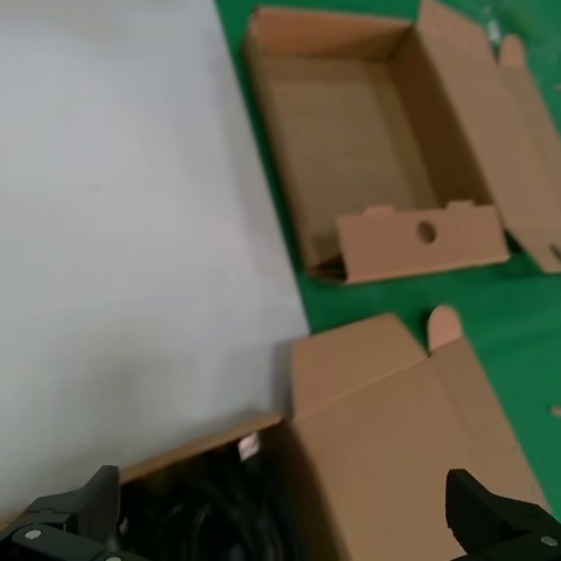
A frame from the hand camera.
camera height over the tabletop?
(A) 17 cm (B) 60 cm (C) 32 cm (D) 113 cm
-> (C) 32 cm
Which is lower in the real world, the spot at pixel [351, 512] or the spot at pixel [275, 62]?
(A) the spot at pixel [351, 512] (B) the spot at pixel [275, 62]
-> (B) the spot at pixel [275, 62]
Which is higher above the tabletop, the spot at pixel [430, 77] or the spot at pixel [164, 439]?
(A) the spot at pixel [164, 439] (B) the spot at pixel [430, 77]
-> (B) the spot at pixel [430, 77]
